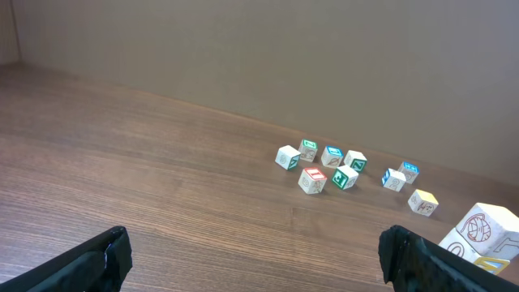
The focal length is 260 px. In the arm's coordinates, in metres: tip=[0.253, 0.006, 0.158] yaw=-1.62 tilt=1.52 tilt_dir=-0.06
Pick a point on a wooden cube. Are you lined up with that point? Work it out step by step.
Wooden cube: at (312, 178)
Where the gripper would land if it went straight down: below the image
Gap right in the image ≈ 0.120 m
Gap up in the image ≈ 0.269 m
Image right, in the arm's axes = (cos(yaw), sin(yaw)) = (cos(-1.62), sin(-1.62)) = (-0.049, -0.999)
Image up, in the arm's axes = (-sin(yaw), cos(yaw)) = (0.999, -0.049)
Move = gap right × image right + gap up × image up = 0.120 × (-0.049, -0.999) + 0.269 × (0.999, -0.049) = (0.263, -0.133) m
Target = tip + move = (0.253, 0.006) + (0.263, -0.133) = (0.516, -0.127) m
Length of the move = √(0.263² + (-0.133)²) = 0.295 m
Lined up (within 0.02 m)? 0.295 ≥ 0.02, so no
